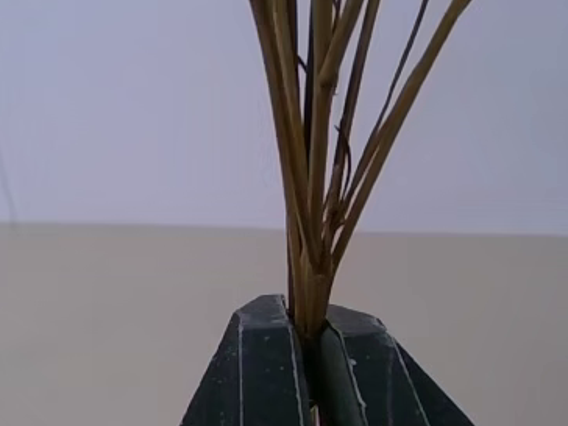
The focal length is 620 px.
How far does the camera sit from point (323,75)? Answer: About 7.8 cm.
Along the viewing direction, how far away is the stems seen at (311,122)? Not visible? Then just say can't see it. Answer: About 8.0 cm.
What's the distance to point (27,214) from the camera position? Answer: About 72.8 cm.
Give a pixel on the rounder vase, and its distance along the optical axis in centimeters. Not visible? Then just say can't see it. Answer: can't see it
